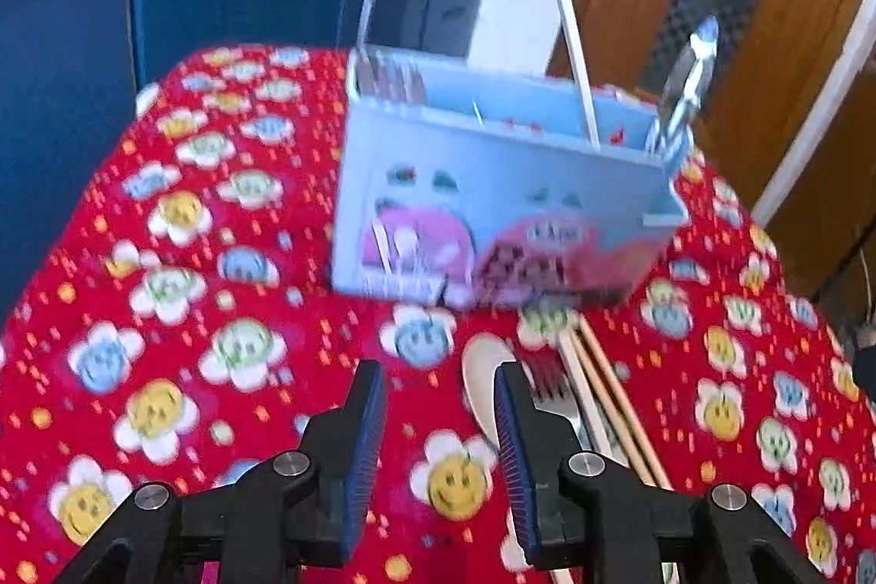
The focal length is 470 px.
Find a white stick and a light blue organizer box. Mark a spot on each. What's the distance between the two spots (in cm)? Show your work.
White stick: pixel (575, 50), depth ≈ 23.0 cm
Light blue organizer box: pixel (494, 196), depth ≈ 20.4 cm
Offset in the image plane ≈ 9.6 cm
Depth offset = 23.0 - 20.4 = 2.6 cm
Distance = √(offset in the image plane² + depth offset²) = √(9.6² + 2.6²) = 9.9 cm
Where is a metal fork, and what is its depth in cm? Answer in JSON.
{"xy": [551, 387], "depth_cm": 21.8}
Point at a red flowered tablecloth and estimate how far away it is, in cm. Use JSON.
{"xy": [241, 157], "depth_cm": 30.7}
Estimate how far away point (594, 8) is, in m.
1.28
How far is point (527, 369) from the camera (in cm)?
22.8
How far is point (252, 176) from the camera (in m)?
0.30
